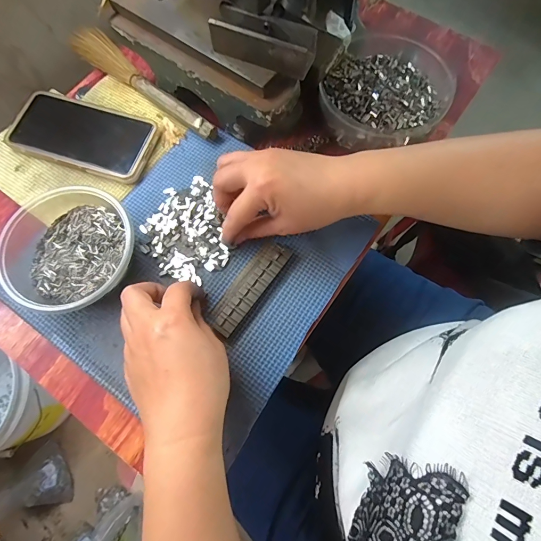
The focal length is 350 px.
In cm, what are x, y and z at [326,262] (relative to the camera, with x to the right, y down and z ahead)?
(5.4, -0.7, 34.0)

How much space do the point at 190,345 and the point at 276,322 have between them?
0.103 m

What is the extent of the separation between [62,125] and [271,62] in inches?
9.39

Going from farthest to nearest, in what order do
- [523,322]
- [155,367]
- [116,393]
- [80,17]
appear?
[80,17] → [116,393] → [155,367] → [523,322]

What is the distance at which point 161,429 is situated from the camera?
22.8 centimetres

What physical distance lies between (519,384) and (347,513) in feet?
0.500

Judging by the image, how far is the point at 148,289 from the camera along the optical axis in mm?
298

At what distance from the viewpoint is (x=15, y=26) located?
470 millimetres

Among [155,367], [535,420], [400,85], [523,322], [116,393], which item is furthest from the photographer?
[400,85]

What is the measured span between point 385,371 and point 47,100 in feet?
1.548

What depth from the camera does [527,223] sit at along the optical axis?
1.000ft

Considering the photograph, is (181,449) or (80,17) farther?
(80,17)

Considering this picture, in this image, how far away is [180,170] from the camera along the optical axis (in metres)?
0.379

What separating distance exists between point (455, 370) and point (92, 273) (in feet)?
0.978

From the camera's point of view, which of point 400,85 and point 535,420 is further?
point 400,85

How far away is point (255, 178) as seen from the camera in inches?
10.94

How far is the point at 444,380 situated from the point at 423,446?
0.045 m

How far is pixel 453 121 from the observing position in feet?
1.317

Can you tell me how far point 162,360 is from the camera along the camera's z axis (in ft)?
0.794

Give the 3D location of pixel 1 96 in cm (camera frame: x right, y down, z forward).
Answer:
(-39.2, -25.4, 51.5)

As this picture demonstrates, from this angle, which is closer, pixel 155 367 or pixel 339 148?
pixel 155 367

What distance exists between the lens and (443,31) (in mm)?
442

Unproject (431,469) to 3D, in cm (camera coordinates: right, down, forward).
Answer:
(8.4, 10.4, 18.4)
